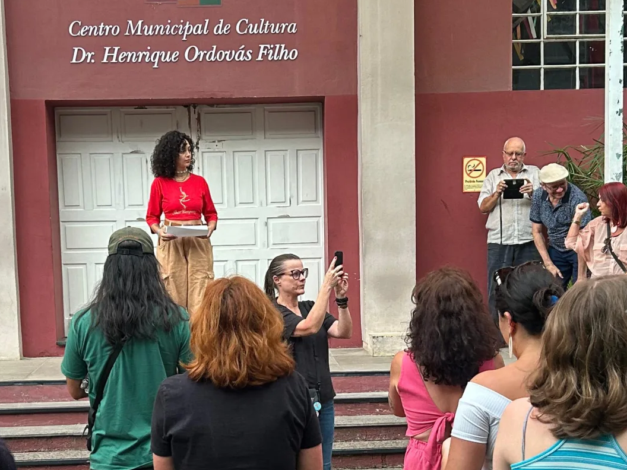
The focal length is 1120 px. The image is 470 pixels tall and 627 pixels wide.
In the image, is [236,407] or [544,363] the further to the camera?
[236,407]

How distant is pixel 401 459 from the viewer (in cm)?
812

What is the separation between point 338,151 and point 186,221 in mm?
2471

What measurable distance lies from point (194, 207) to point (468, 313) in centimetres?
537

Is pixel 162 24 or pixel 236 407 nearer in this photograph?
pixel 236 407

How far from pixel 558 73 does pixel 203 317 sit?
8.75 m

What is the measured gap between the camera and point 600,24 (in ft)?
37.6

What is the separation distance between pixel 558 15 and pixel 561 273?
9.87ft

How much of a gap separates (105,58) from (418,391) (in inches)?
293

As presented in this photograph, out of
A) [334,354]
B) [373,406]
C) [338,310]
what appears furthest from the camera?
[334,354]

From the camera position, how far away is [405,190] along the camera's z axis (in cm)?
1071

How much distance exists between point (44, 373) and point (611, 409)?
7907 millimetres

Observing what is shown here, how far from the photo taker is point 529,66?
11.3m

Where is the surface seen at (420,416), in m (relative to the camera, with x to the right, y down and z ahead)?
(0.39, 0.66, 4.07)

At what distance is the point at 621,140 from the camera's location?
938cm

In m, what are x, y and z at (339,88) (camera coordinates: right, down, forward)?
(0.24, -1.37, 10.89)

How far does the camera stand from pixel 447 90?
11.1 meters

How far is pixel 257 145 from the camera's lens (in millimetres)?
11171

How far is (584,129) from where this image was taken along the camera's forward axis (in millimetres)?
11083

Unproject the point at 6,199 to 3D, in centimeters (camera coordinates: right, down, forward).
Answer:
(-287, -32, 1050)

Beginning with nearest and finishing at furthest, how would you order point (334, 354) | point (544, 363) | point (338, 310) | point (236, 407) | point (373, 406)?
point (544, 363) < point (236, 407) < point (338, 310) < point (373, 406) < point (334, 354)

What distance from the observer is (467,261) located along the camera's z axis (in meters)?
11.0
